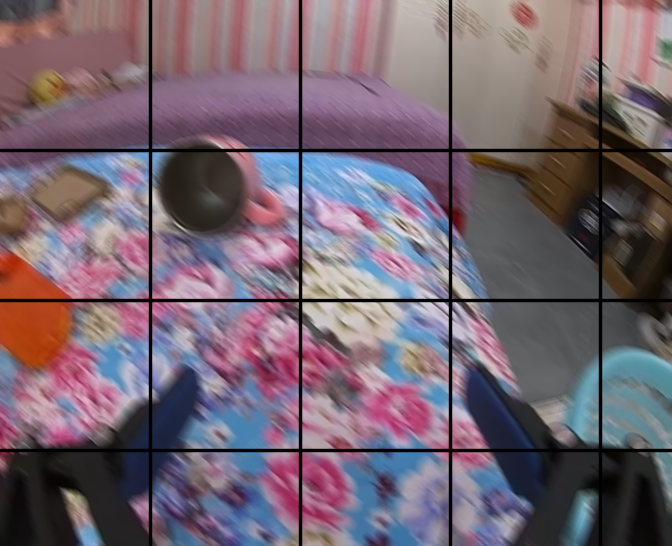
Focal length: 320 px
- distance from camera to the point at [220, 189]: 9.7 inches
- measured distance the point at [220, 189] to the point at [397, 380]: 7.8 inches
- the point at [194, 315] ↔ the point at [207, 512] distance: 4.4 inches
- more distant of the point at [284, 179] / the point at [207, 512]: the point at [284, 179]
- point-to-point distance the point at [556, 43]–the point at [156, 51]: 133.8 inches
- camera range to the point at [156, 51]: 79.5 inches
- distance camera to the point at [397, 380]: 6.1 inches
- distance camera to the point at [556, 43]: 63.5 inches
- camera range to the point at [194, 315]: 6.9 inches
